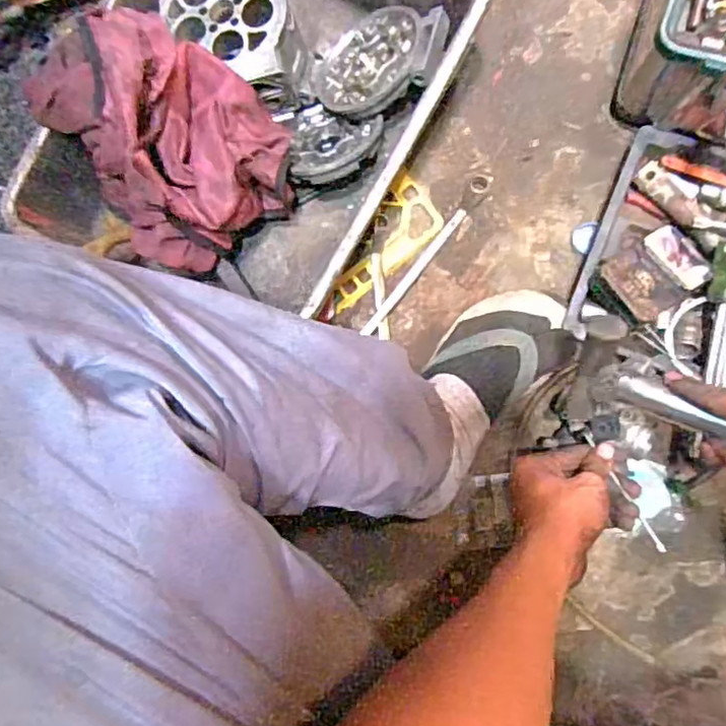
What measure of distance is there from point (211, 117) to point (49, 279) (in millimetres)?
336

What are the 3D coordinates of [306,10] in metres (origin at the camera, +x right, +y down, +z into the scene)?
(-0.058, -0.358, 0.645)

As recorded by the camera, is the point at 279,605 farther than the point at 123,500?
Yes

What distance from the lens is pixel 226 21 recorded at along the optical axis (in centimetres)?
56.1

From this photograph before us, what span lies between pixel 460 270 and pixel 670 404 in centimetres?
26.7

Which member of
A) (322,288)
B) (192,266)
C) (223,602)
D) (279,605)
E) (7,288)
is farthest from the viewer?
(192,266)

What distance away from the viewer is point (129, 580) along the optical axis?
23.2 centimetres

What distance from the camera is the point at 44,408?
21.5cm

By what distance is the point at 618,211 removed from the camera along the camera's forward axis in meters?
0.61

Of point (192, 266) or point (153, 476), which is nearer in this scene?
point (153, 476)

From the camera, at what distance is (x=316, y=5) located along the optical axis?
642 mm

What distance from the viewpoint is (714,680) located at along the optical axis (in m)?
0.60

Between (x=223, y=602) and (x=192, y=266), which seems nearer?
(x=223, y=602)

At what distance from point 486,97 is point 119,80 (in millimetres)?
353

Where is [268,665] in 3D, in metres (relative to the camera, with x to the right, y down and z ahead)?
(-0.040, 0.130, 0.267)

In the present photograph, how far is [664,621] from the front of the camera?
0.61 metres

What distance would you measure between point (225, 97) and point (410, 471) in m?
0.36

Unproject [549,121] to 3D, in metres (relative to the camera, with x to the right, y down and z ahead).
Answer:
(0.186, -0.240, 0.632)

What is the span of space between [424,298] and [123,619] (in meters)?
0.48

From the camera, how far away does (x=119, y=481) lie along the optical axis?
0.23 m

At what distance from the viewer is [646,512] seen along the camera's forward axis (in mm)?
629

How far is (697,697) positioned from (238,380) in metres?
0.57

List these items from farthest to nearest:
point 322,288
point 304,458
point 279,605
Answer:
point 322,288
point 304,458
point 279,605
